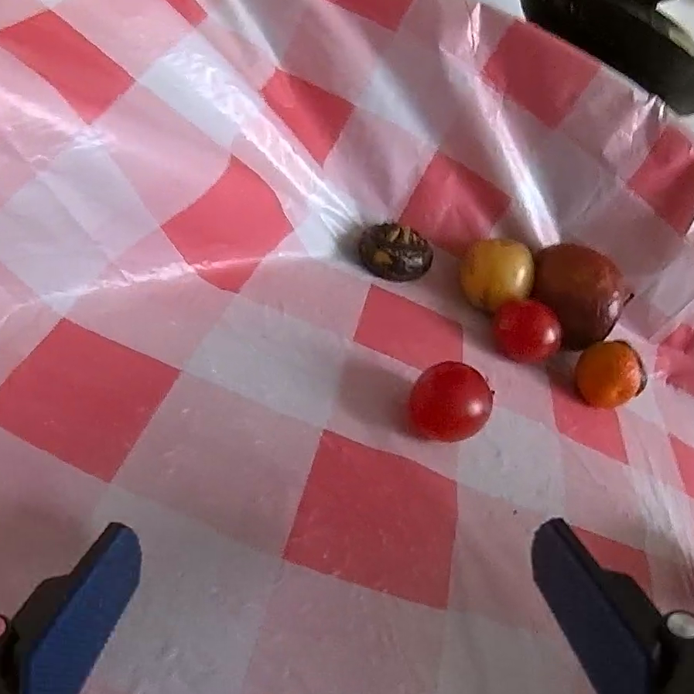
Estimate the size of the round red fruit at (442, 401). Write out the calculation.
True span ≈ 3.4 cm
Endpoints: (408, 401), (493, 401)
Apparent span = 493 - 408 = 85 px
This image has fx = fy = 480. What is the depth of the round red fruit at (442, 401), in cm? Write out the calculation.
Distance from the camera = focal length * true span / apparent span = 480 * 3.4 / 85 = 19.2 cm
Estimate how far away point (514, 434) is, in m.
0.210
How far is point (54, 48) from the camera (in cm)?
11.5
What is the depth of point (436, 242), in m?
0.283
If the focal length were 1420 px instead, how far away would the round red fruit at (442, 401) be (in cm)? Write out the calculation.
Distance from the camera = focal length * true span / apparent span = 1420 * 3.4 / 85 = 56.8 cm
